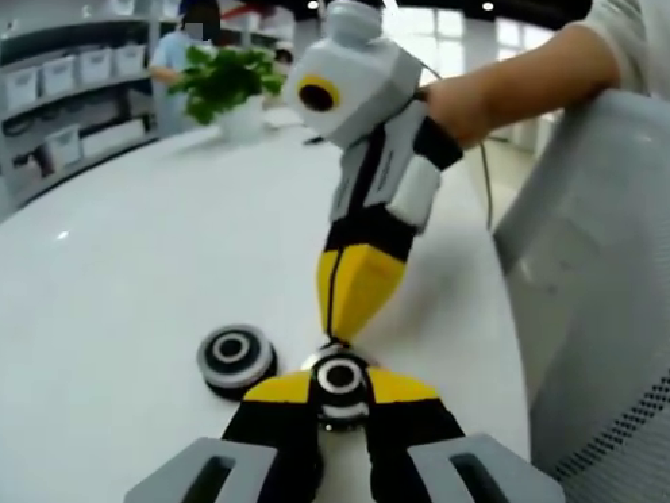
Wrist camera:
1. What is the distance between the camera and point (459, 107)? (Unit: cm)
about 17.7 cm
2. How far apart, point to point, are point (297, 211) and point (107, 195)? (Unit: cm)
about 45.1 cm
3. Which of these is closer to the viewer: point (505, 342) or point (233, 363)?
point (233, 363)
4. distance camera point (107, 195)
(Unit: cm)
about 44.8 cm
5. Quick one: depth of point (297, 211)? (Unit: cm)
about 32.2 cm
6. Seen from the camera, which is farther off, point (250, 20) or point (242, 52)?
point (250, 20)
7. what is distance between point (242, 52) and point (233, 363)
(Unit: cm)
about 81.8 cm
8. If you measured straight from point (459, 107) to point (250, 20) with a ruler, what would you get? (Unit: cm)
about 368.6 cm
